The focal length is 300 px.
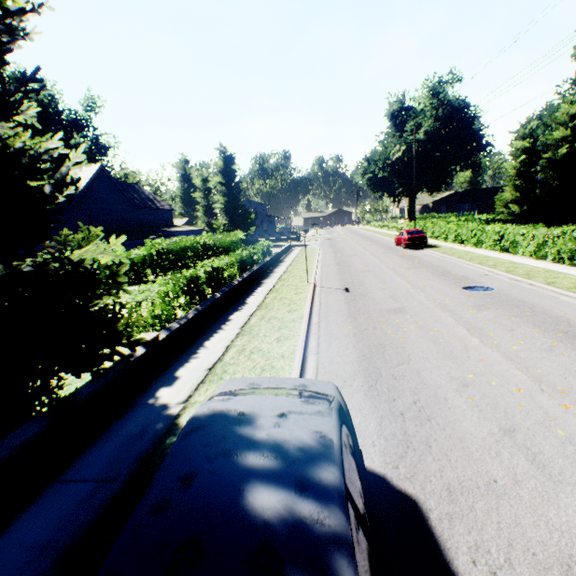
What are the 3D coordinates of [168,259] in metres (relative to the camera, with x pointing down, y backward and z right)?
(-1.96, -20.86, -8.40)

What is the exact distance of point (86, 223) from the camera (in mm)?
30565

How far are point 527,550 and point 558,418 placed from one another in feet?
8.36

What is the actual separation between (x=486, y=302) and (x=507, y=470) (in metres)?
8.00

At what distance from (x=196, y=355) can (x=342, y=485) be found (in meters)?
6.53

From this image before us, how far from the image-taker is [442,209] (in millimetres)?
79522

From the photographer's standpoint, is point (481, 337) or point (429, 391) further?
point (481, 337)

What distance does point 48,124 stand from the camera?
41302 mm

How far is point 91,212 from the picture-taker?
31395 mm

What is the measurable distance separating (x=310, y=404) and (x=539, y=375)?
18.0 feet

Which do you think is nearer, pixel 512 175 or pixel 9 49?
pixel 9 49

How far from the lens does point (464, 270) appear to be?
52.3ft

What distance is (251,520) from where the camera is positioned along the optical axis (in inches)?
68.2

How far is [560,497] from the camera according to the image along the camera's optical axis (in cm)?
342

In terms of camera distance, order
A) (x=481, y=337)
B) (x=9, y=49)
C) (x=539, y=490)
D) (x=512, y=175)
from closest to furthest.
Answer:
(x=539, y=490), (x=9, y=49), (x=481, y=337), (x=512, y=175)

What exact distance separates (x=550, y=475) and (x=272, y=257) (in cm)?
2042

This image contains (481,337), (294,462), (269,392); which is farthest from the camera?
(481,337)

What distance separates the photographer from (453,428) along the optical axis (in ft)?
15.2

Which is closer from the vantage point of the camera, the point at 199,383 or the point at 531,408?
the point at 531,408

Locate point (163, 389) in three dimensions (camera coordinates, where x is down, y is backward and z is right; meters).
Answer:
(2.15, -6.29, -2.63)

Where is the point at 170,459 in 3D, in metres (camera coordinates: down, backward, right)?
(1.27, -2.20, -0.87)

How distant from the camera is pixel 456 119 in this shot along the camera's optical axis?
162 ft

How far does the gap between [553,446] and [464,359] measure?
2.60 meters
